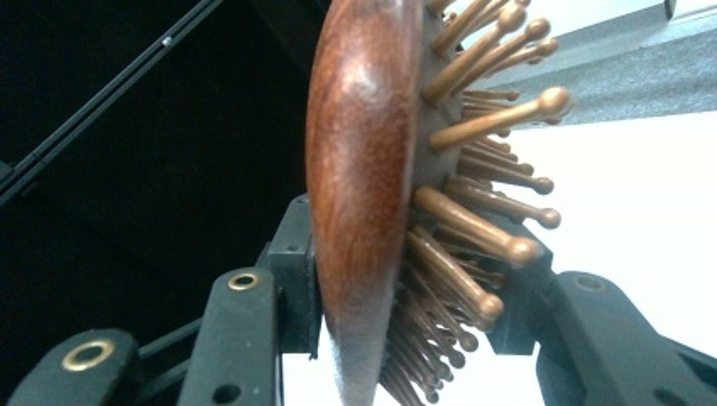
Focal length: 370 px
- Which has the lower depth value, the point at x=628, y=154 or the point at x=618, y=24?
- The point at x=628, y=154.
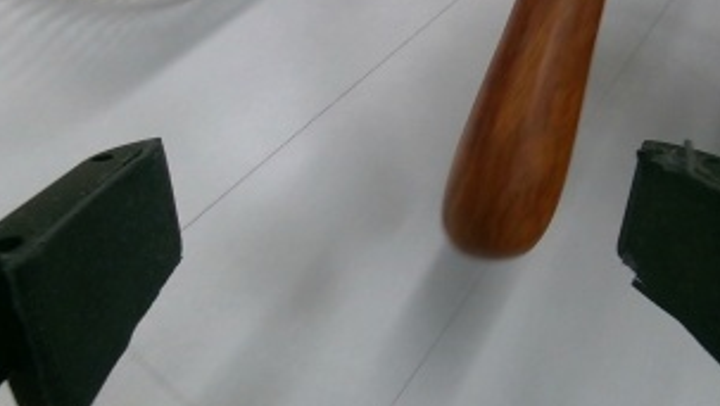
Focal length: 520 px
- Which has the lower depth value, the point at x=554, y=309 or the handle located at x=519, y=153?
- The handle located at x=519, y=153.
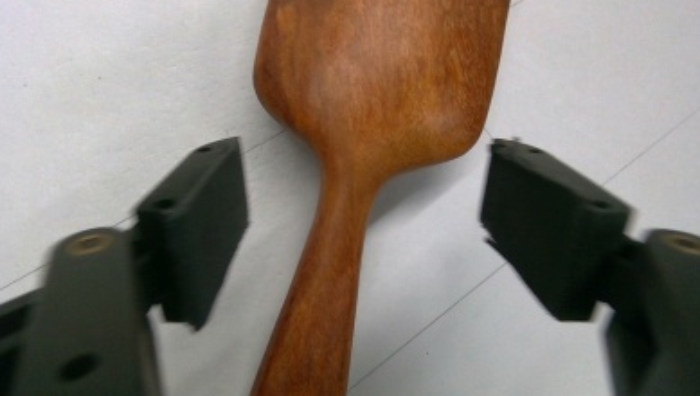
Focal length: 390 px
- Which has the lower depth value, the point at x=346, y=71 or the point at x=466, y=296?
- The point at x=346, y=71.
